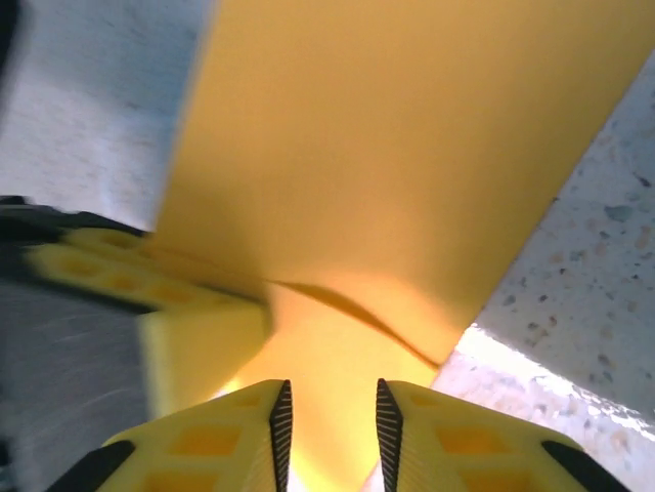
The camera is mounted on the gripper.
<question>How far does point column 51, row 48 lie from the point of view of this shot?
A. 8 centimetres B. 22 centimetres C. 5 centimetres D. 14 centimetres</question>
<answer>B</answer>
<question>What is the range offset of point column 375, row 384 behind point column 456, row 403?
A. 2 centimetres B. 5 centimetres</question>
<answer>B</answer>
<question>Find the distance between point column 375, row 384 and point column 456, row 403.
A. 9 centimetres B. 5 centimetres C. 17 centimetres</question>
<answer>B</answer>
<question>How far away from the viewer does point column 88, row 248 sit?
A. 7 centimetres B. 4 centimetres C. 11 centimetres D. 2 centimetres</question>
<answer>C</answer>
